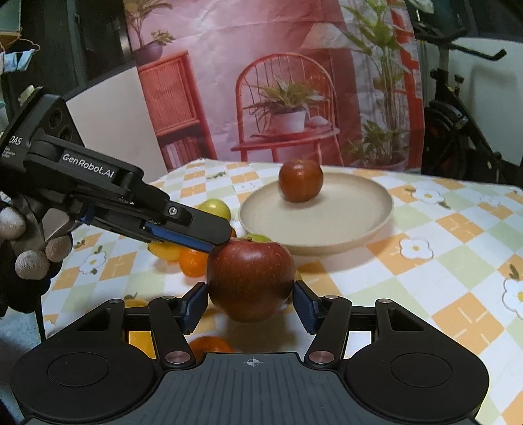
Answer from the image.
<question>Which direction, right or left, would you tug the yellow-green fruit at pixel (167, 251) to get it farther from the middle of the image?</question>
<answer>left</answer>
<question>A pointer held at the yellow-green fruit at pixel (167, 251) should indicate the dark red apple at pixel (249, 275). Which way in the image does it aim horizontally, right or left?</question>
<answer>right</answer>
